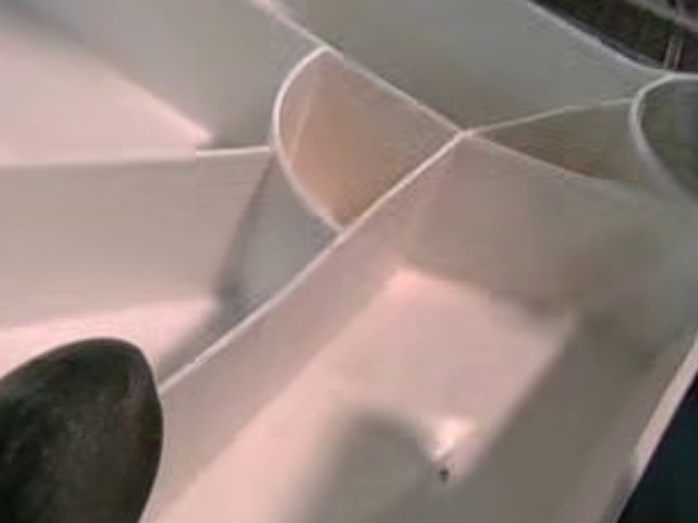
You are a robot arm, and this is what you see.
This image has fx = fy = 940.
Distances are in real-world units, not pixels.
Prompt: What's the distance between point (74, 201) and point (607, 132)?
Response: 3.8 inches.

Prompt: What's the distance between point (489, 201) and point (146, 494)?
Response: 3.7 inches.

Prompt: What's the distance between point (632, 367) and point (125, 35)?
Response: 5.0 inches.

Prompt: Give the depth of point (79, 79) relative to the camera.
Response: 7.9 inches.

